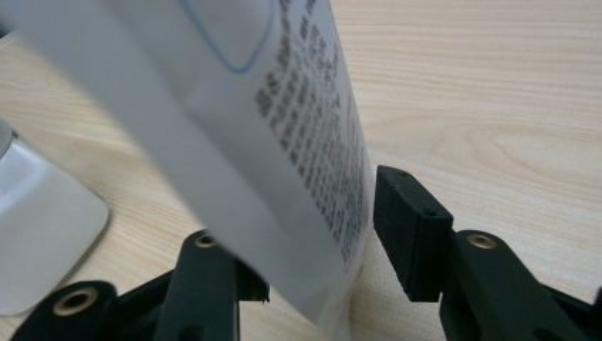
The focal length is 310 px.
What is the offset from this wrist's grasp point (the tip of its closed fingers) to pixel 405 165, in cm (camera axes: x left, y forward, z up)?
(-4.7, 5.3, 0.9)

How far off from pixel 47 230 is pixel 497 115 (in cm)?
24.3

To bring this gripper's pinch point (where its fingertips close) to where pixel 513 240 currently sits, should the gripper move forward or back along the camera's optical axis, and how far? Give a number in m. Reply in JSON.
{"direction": "forward", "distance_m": 0.019}

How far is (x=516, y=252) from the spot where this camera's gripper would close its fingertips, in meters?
0.087

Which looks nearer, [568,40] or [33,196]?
[33,196]

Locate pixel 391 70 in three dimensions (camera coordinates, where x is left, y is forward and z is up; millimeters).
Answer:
(-63, 216, 70)

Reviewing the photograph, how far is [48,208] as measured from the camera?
148mm

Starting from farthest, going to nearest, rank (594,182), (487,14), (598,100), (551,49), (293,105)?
(487,14) → (551,49) → (598,100) → (594,182) → (293,105)

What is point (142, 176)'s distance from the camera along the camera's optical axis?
0.199 metres

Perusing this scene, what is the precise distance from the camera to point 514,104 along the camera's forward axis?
0.176 meters

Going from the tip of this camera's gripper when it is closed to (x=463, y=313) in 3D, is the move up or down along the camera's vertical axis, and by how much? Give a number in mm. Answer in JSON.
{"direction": "down", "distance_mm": 24}

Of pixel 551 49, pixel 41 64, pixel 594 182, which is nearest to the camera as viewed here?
pixel 594 182

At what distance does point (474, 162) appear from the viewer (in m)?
0.158

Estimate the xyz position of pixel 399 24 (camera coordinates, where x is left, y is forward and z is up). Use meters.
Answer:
(-0.080, 0.249, 0.118)

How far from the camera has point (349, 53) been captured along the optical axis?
23.8cm

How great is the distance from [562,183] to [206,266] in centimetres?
16.3

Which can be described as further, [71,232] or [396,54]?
[396,54]

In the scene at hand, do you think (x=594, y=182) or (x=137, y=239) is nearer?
(x=594, y=182)

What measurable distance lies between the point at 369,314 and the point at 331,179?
8.8cm

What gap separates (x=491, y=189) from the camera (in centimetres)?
14.7

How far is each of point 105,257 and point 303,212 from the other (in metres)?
0.161

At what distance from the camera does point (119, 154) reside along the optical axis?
0.714 feet

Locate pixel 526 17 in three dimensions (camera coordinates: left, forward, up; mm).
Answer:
(-164, 223, 111)

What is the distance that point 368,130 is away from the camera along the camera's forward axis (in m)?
0.186

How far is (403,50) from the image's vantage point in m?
0.227

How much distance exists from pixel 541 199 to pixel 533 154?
0.027 m

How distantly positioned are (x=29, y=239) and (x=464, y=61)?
26.6 cm
